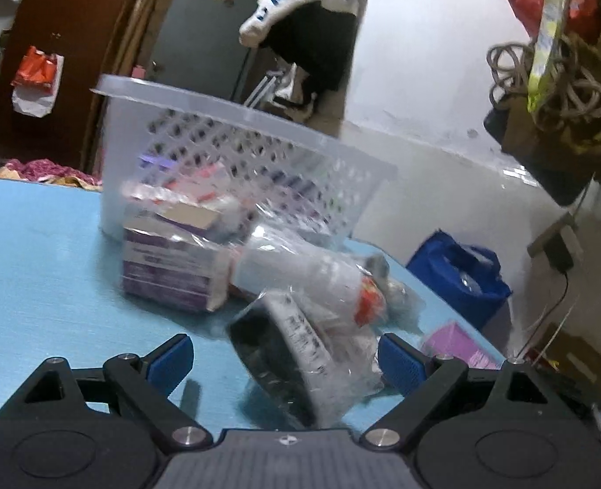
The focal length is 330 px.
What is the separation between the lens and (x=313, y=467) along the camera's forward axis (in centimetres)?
5.0

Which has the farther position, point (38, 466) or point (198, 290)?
point (198, 290)

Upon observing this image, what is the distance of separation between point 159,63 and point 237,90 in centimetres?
69.9

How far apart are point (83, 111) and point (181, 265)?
2.223 metres

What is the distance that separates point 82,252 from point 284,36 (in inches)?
46.36

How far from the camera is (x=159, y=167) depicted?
0.224m

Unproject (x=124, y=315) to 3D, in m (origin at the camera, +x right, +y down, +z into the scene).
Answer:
(-0.104, 0.041, 0.171)

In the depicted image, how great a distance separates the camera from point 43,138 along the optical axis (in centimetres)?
160.4

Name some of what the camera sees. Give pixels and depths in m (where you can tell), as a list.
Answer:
- pink box (456, 343)
- blue bag (460, 272)
- white perforated basket (240, 145): 0.236 m
- blue table (21, 269): 0.157 m
- wall (438, 76): 0.879 m

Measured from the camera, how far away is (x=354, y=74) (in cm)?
123.1

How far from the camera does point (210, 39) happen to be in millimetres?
2149

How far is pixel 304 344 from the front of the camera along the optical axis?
12.5 centimetres

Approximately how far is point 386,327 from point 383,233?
2.584 feet

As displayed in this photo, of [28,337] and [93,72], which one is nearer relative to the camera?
[28,337]

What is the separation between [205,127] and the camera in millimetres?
217

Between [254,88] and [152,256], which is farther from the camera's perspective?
[254,88]

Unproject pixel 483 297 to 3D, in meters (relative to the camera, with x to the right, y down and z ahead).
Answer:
(0.374, 0.102, 0.589)

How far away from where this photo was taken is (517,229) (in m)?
0.656
